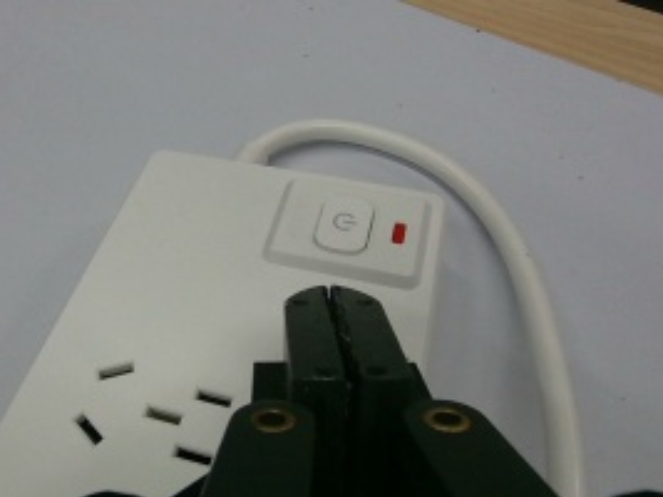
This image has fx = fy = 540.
Q1. Tell me the distance between the power button seen at (346, 217) and the power strip seen at (234, 232). Roughly is fine.
A1. about 0.03 metres

Q2. From the camera, how far is the power strip seen at (234, 232)? Roughly is fine.
A2. about 0.14 metres

